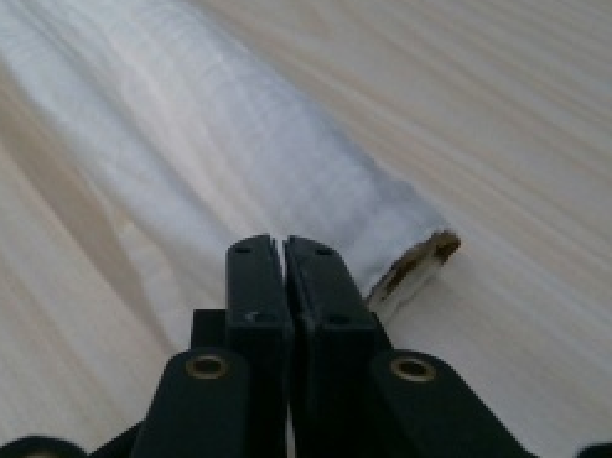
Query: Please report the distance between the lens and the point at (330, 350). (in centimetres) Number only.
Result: 7.3
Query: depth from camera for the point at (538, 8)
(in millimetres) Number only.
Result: 211
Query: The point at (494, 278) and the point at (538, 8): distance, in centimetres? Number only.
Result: 11.9
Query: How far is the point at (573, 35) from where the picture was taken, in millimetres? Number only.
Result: 204
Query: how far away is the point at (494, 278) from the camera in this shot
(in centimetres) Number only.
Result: 14.6
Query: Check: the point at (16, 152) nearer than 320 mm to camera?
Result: Yes.
